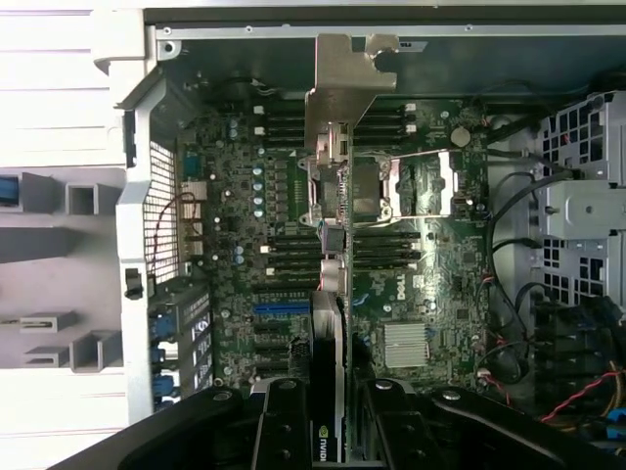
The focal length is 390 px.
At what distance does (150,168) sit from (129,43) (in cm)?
7.5

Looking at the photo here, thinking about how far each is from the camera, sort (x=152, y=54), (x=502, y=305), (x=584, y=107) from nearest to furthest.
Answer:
(x=152, y=54) → (x=584, y=107) → (x=502, y=305)

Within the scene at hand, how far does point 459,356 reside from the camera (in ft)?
1.305

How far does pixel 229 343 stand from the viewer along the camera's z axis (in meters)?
0.390

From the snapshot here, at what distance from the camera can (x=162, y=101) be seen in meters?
0.262

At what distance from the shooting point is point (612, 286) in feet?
1.051

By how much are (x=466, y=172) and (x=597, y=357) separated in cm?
20.1

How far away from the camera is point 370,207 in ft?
1.269

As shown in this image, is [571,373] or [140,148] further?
[571,373]

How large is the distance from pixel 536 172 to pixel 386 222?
0.172 metres

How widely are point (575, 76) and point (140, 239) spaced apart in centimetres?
38.4

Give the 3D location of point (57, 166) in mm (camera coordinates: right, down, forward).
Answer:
(-266, -76, 398)

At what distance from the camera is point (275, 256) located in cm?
38.5

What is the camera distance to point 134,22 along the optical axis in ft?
0.757

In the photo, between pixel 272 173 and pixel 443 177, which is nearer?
pixel 443 177

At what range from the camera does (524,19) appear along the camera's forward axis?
0.240 metres

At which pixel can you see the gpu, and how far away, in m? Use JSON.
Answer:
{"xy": [331, 324], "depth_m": 0.140}

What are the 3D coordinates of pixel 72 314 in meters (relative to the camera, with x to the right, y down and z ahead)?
(-0.248, 0.078, 0.394)
